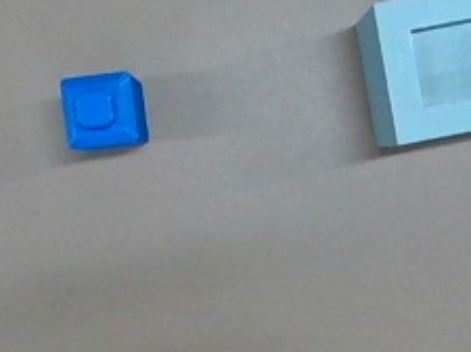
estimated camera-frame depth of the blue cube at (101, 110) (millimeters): 509
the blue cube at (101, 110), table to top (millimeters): 81
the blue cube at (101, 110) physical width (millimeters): 50
